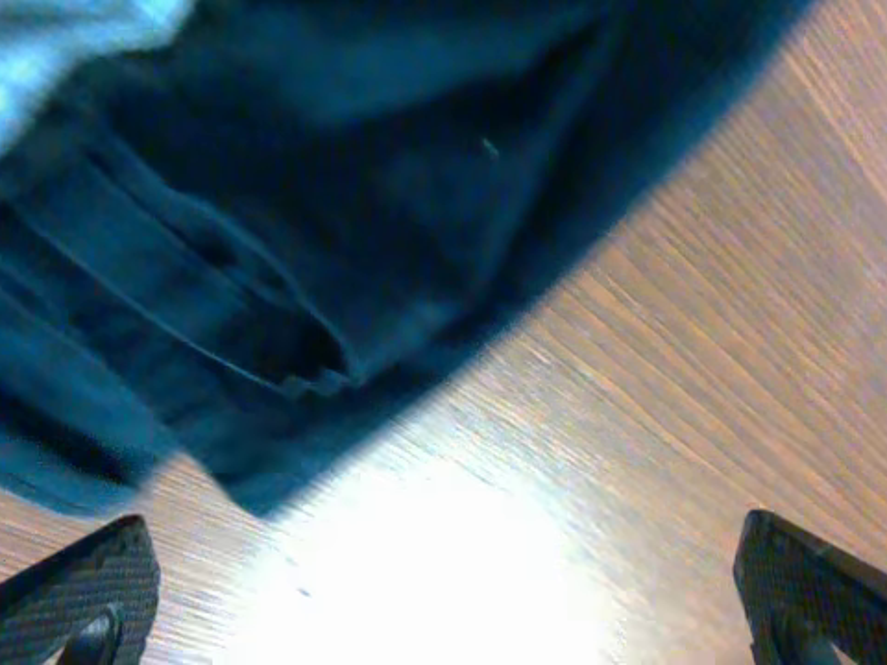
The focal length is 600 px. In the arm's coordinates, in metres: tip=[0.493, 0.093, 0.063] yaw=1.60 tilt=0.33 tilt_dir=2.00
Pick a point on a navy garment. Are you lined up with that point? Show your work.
Navy garment: pixel (320, 220)
Going straight down, the gripper lands at: (365, 373)
Error right in the picture ≈ -0.013 m
Error up in the picture ≈ 0.047 m
Picture right, in the arm's axes = (cos(yaw), sin(yaw)) = (cos(1.60), sin(1.60)) = (-0.029, 1.000)
Picture up, in the arm's axes = (-sin(yaw), cos(yaw)) = (-1.000, -0.029)
Move = error right · picture right + error up · picture up = -0.013 · (-0.029, 1.000) + 0.047 · (-1.000, -0.029) = (-0.047, -0.014) m
Target = tip + move = (0.493, 0.093) + (-0.047, -0.014) = (0.446, 0.079) m
Length of the move = √((-0.047)² + (-0.014)²) = 0.049 m
Lined up (within 0.02 m)? 0.049 ≥ 0.02, so no
